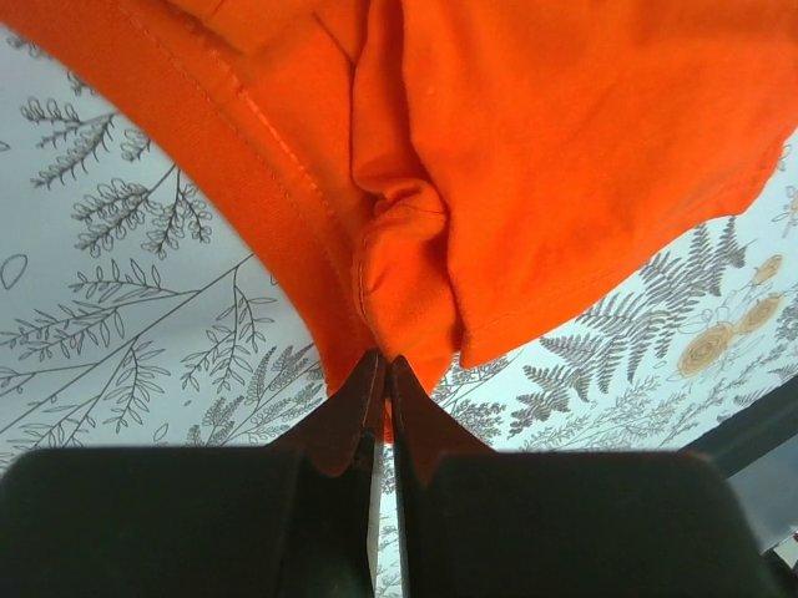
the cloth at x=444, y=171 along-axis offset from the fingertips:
4 centimeters
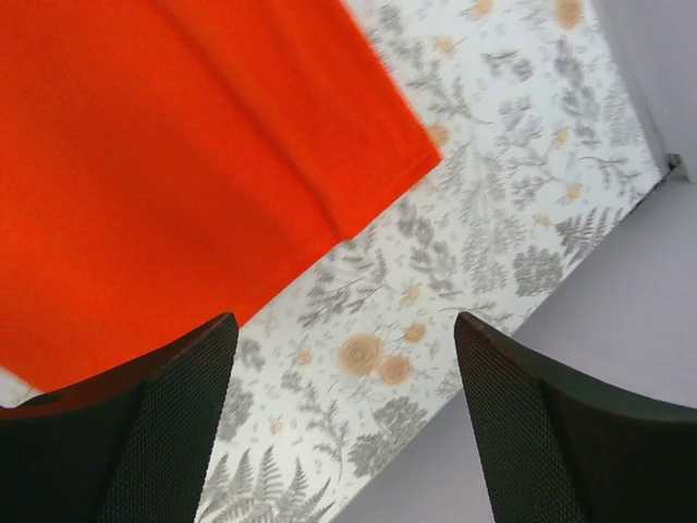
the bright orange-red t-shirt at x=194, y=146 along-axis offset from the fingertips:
16 centimeters
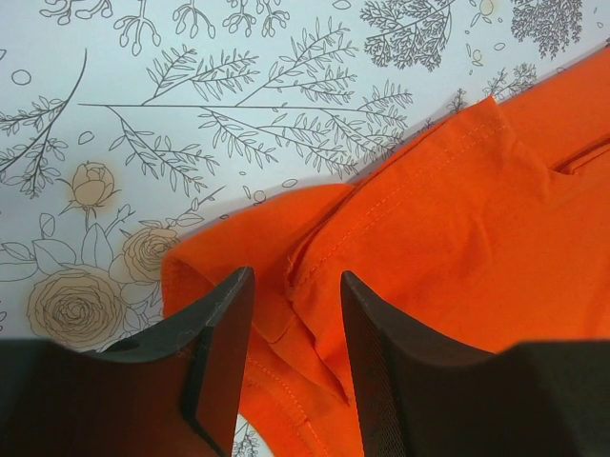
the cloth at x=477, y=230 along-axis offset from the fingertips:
6 centimeters
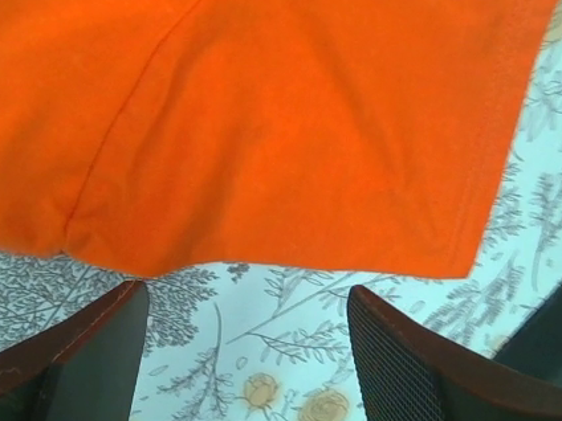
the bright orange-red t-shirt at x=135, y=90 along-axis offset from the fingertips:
8 centimeters
